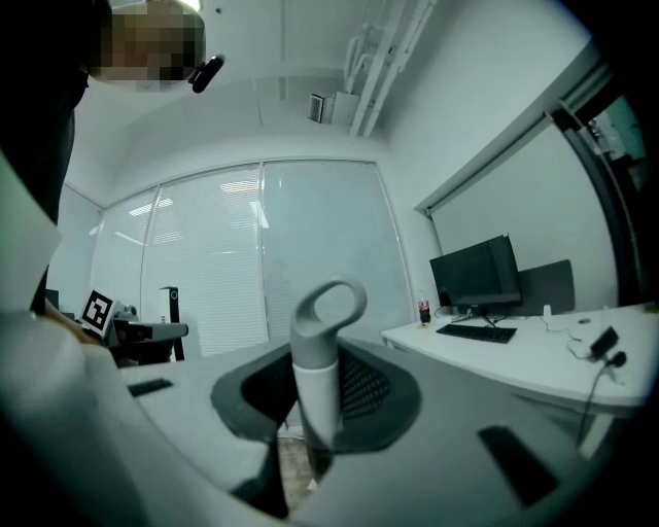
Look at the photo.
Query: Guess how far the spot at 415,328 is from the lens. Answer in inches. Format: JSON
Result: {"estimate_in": 37.6}
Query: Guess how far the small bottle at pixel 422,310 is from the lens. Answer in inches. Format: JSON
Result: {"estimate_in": 40.0}
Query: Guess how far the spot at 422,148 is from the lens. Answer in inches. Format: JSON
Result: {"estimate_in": 42.0}
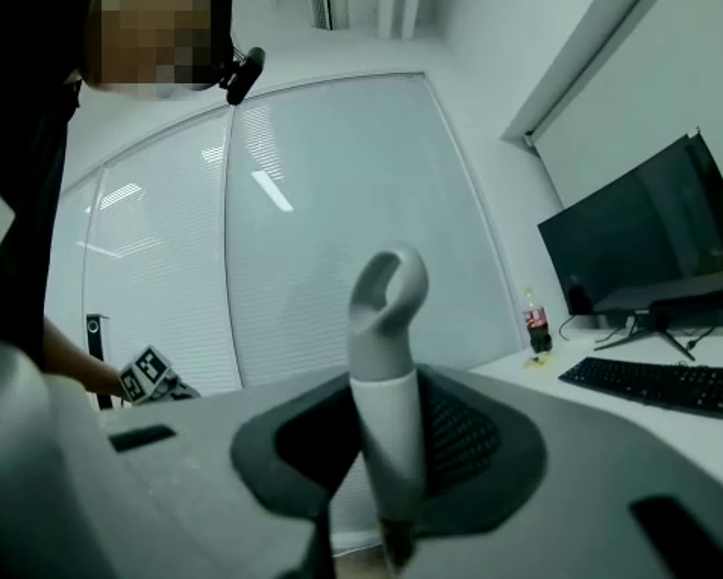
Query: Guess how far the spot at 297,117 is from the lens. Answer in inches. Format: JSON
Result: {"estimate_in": 38.7}
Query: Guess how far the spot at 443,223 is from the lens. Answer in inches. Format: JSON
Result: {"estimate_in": 35.2}
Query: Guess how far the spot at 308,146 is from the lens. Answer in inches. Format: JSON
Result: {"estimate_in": 37.9}
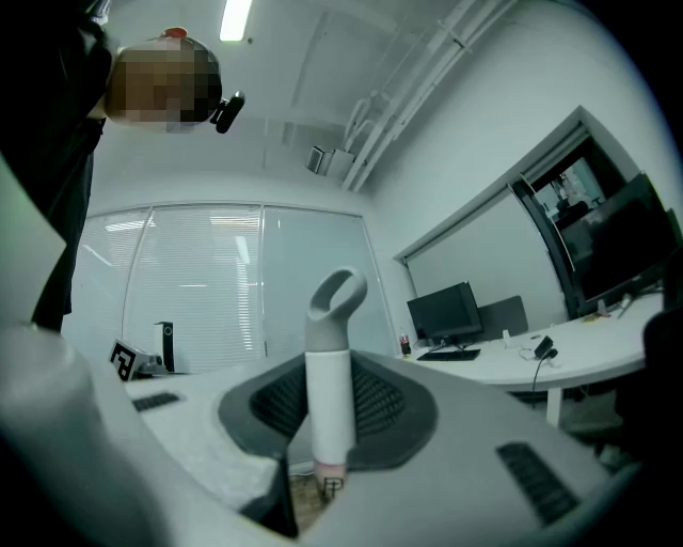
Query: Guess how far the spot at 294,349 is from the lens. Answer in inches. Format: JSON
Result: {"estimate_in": 43.8}
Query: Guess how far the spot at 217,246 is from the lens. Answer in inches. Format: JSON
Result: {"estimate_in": 45.9}
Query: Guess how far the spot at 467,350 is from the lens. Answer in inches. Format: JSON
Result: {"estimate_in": 31.2}
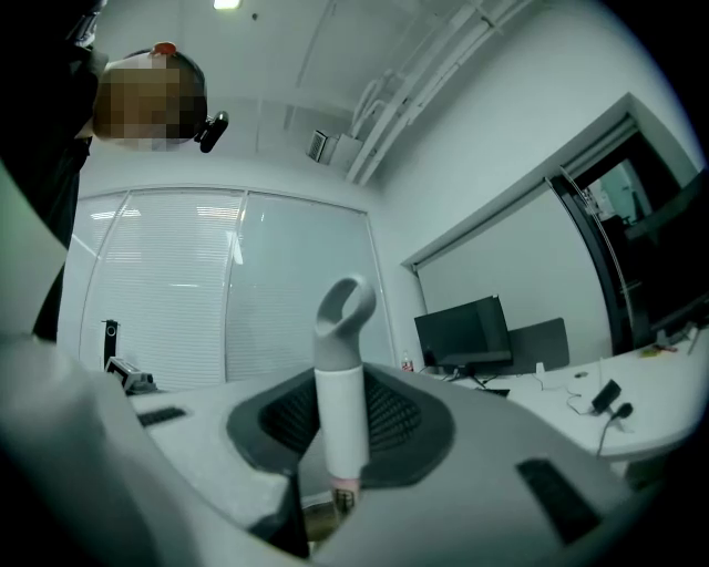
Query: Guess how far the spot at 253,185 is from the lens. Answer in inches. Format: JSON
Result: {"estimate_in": 47.7}
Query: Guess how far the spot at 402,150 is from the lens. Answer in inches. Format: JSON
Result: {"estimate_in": 59.5}
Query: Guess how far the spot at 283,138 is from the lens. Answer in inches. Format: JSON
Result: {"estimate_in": 62.5}
